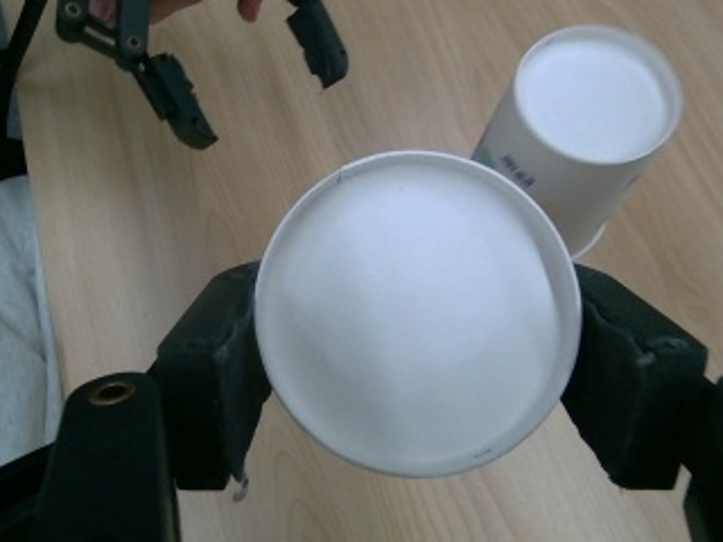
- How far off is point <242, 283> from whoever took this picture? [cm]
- 8.9 centimeters
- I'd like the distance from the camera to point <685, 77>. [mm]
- 367 millimeters
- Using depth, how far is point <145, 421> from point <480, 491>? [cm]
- 27.5 centimeters
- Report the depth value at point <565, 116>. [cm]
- 16.4 centimeters
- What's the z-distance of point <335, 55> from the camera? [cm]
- 25.4 centimeters
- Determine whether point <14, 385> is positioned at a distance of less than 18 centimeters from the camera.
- No
